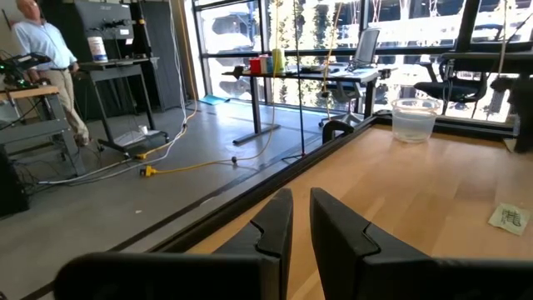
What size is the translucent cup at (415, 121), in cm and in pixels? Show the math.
Physical size ~ 10.6 cm
Opposite edges: (415, 98), (415, 142)
Apparent size = 142 - 98 = 44 px
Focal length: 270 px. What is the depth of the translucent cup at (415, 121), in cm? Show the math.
Distance from the camera = focal length * physical size / apparent size = 270 * 10.6 / 44 = 65.0 cm
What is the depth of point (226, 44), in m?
4.244
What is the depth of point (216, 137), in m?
3.185
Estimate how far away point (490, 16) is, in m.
2.193
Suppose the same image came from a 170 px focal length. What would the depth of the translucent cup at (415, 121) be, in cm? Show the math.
Distance from the camera = focal length * physical size / apparent size = 170 * 10.6 / 44 = 41.0 cm
